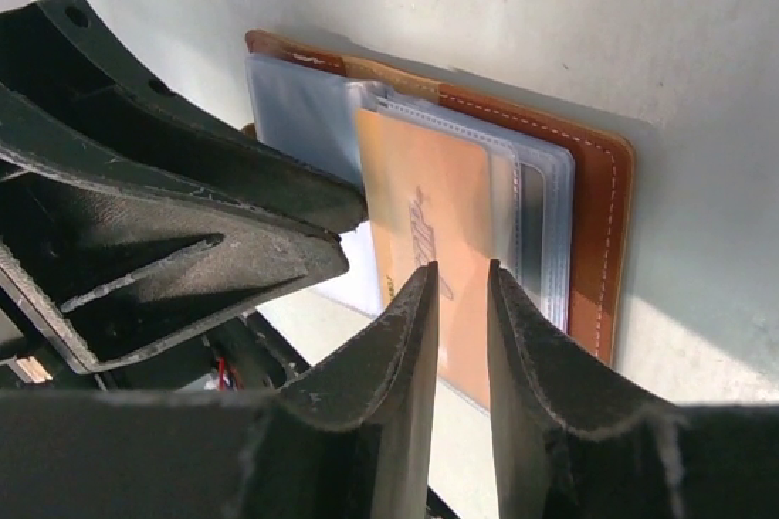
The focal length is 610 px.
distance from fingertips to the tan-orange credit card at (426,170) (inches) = 1.3
